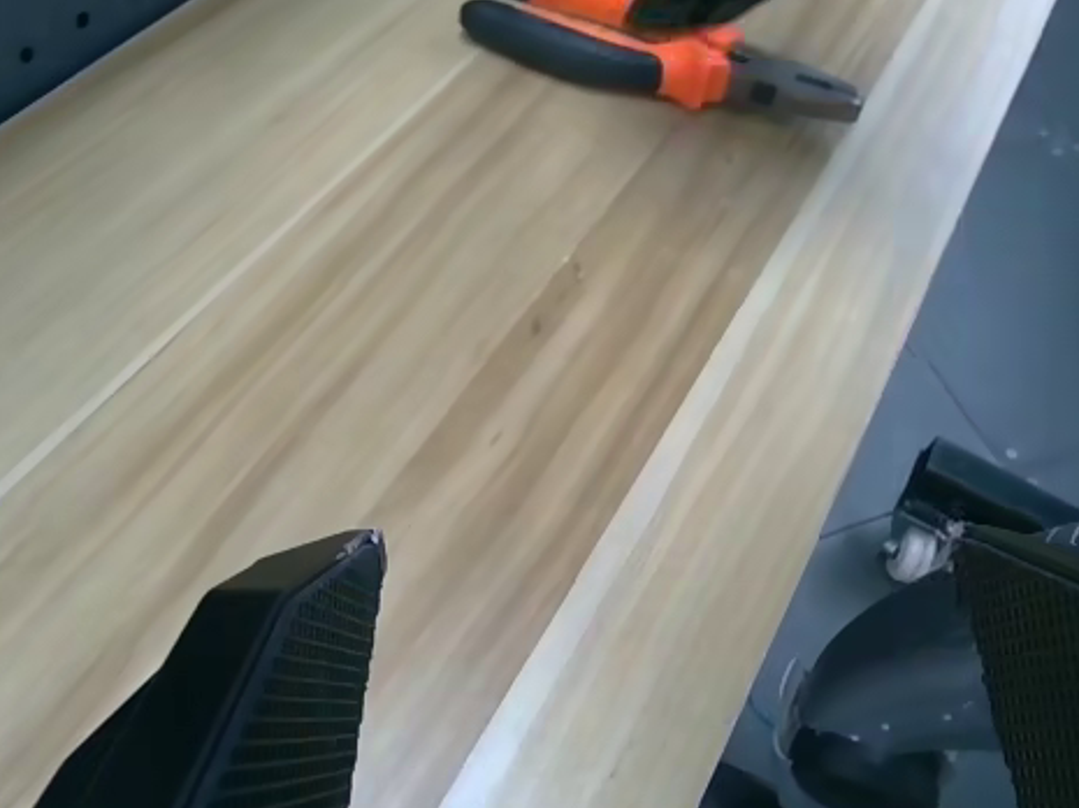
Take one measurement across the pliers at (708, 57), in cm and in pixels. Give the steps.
True size ≈ 14.2 cm
Edges: (481, 0), (859, 95)
Size in the image = √((859 − 481)² + (95 − 0)²) = 390 px
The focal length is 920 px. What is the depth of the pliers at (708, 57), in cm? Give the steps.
Distance = focal length × true size / size in the image = 920 × 14.2 / 390 = 33.5 cm
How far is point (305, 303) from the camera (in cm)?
26.5
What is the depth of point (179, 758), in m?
0.06
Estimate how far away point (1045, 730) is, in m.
0.08
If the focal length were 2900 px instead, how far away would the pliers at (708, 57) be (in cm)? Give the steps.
Distance = focal length × true size / size in the image = 2900 × 14.2 / 390 = 105.6 cm
